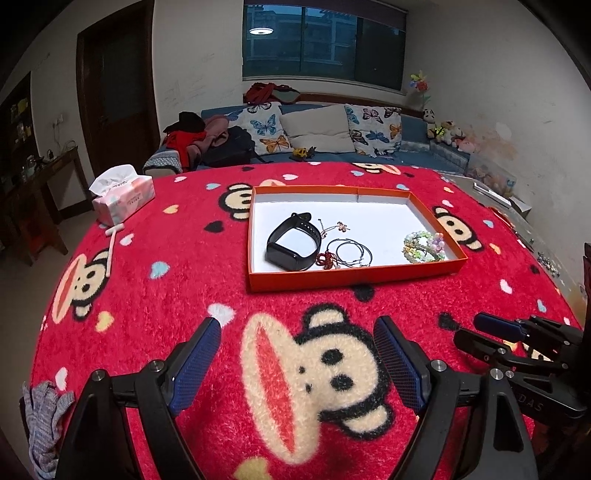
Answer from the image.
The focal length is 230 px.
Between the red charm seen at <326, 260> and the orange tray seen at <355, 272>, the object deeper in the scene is the red charm.
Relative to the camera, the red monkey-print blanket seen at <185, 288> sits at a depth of 0.245 meters.
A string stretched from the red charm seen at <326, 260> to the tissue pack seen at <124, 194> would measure 0.386 meters.
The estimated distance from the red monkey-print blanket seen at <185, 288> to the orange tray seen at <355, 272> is 0.197 meters.
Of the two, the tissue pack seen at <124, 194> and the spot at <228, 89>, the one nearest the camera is the tissue pack seen at <124, 194>.
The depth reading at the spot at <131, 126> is 1.512 meters.
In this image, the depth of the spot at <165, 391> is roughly 0.062 meters.
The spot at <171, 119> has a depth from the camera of 1.535 meters.
